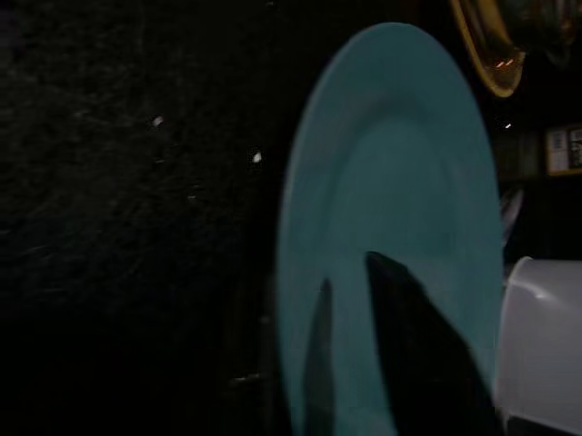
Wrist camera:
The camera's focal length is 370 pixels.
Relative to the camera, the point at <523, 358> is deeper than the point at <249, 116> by 5.0 in.
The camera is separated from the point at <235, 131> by 4.3 in.
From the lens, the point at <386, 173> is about 6.3 in away.
